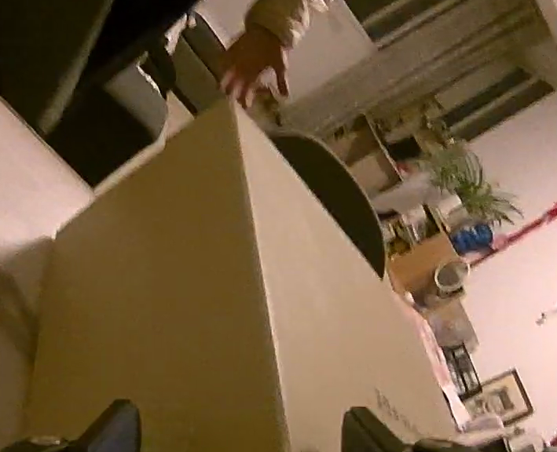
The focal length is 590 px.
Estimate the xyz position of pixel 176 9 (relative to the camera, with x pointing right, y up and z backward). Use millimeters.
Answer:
(-130, 287, -727)

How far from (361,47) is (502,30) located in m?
1.155

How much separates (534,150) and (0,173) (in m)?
3.597

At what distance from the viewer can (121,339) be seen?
189 millimetres

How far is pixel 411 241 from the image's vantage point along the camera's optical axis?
3.219 m

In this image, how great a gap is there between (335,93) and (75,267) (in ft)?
15.073

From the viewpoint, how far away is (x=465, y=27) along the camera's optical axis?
14.177 feet

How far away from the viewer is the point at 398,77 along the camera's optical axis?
4.502 m

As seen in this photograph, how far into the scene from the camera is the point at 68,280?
24.4 centimetres

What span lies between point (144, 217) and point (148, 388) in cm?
8.1

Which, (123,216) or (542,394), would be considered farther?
(542,394)

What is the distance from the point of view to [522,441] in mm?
1868

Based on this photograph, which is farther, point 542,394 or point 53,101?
point 542,394

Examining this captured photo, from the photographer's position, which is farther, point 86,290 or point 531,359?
point 531,359

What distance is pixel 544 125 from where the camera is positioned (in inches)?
138.28

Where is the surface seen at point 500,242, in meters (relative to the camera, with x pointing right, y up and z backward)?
(1.200, -0.074, -3.015)

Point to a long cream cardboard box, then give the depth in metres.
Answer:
(160, 304), 0.187 metres

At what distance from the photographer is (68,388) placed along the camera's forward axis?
19.5cm
